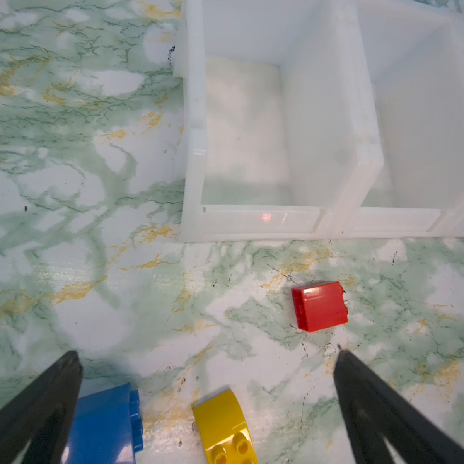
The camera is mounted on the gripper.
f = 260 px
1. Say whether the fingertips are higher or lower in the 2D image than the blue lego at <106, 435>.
higher
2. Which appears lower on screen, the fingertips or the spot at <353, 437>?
the spot at <353, 437>
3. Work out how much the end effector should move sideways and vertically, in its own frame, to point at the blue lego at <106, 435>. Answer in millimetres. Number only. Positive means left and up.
56, -84
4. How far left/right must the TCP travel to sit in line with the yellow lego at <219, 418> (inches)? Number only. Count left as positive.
-0.4
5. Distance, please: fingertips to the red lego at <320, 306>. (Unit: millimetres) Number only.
154
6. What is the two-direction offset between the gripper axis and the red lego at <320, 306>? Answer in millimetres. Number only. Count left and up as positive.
-96, -71
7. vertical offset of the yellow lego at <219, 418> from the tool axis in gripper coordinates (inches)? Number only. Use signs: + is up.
-4.4
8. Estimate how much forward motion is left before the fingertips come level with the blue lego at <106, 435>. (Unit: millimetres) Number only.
19
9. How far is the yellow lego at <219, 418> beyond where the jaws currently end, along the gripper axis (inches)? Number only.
1.6
